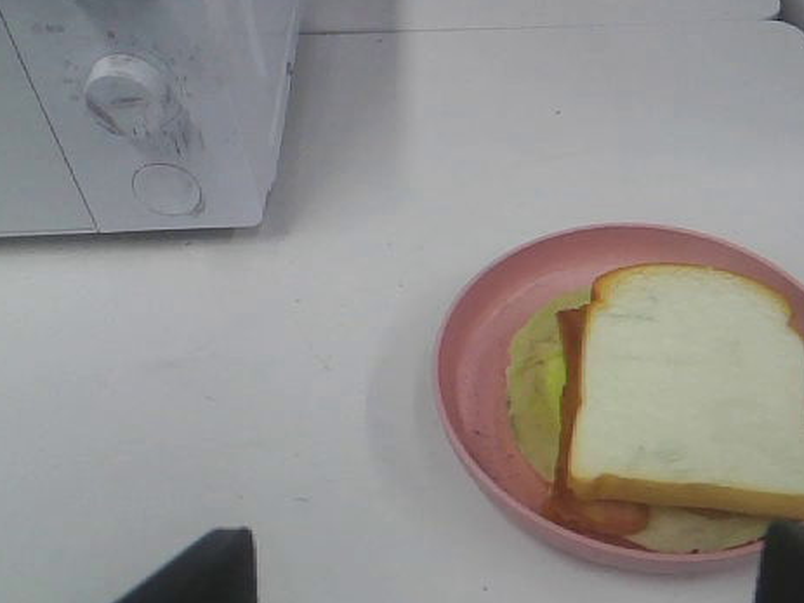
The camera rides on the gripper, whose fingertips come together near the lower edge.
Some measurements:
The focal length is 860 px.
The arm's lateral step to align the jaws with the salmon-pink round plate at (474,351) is 10 millimeters to the left.
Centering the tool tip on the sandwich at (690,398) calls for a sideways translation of 86 millimeters to the right.
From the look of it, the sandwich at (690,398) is 380 millimeters from the camera.
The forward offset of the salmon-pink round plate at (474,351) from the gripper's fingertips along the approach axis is 323 millimeters.
